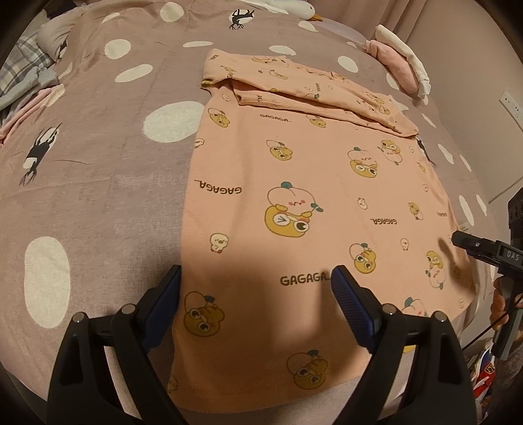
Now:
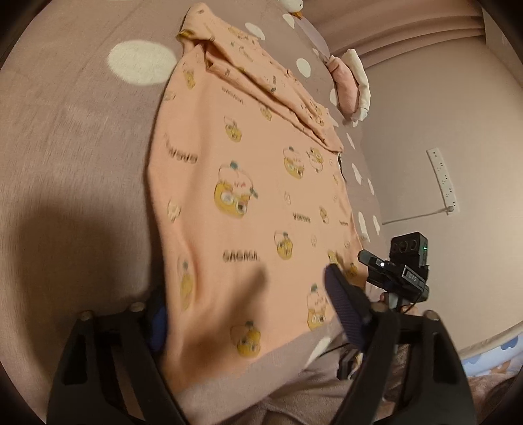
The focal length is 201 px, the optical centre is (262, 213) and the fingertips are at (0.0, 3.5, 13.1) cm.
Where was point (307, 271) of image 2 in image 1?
[399, 282]
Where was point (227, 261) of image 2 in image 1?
[287, 286]
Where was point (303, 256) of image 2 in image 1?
[392, 266]
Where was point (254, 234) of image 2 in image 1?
[321, 252]
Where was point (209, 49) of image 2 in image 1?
[235, 86]
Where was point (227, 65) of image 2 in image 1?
[258, 92]
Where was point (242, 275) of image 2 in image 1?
[306, 299]
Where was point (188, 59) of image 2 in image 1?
[213, 103]
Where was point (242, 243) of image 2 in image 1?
[305, 265]
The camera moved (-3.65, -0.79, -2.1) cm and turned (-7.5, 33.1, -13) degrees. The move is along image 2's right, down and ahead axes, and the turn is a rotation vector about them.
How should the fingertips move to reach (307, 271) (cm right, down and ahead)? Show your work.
In image 1: (399, 282)
Lens distortion: too large to triangulate
Depth ≈ 19.5 cm
Right of the camera ≈ 4.6 cm
Down from the camera ≈ 5.8 cm
From the fingertips = (right, down, depth) − fingertips = (4.6, 5.8, 19.5) − (0.0, 3.5, 13.1) = (4.6, 2.3, 6.4) cm
Between the fingers? no
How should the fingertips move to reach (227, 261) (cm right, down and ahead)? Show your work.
In image 1: (287, 286)
Lens distortion: small
Corrected for the turn = (287, 286) rotated by (7.5, -33.1, 13) degrees = (150, 254)
Parallax in x = 150 − 227 = -77 px
Pixels from centre = 150 − 262 = -112 px
Depth = (focal length × move right − pixels from centre × move ahead) / parallax = (201 × (-3.65) − (-112) × (-2.1)) / (-77) = (-733.65 − 235.2) / (-77) = -968.85 / (-77) = 12.6 cm
Right of the camera = (x − centre x) × depth / focal length = (227 − 262) × 12.6 / 201 = -2.2 cm
Down from the camera = (y − centre y) × depth / focal length = (261 − 213) × 12.6 / 201 = 3.0 cm
From the fingertips = (right, down, depth) − fingertips = (-2.2, 3.0, 12.6) − (0.0, 3.5, 13.1) = (-2.2, -0.5, -0.5) cm
Between the fingers? maybe
